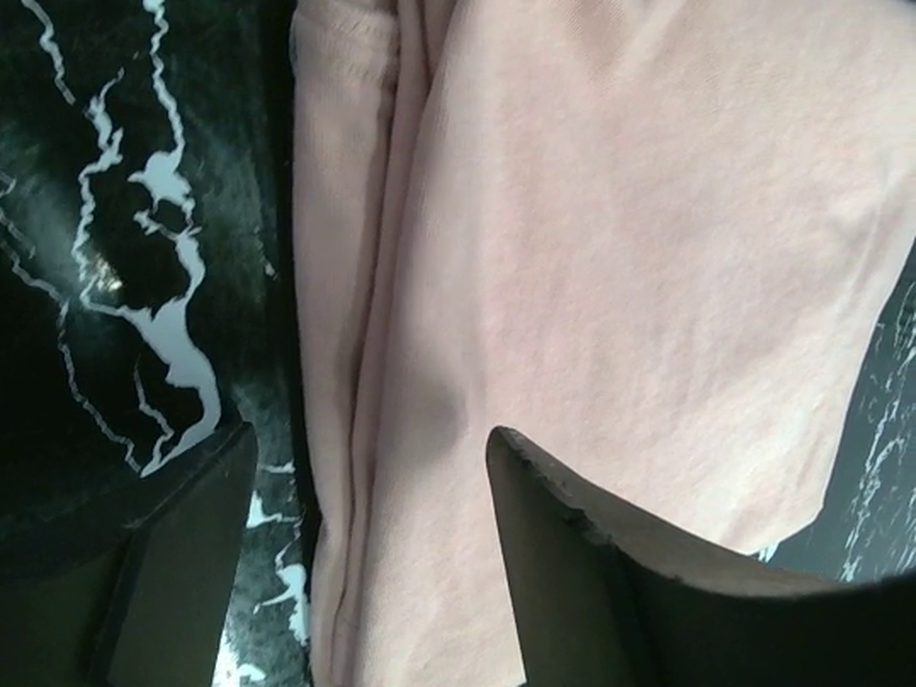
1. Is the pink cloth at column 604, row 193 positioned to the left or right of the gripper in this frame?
Right.
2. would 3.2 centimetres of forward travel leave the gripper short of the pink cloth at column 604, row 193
Yes.
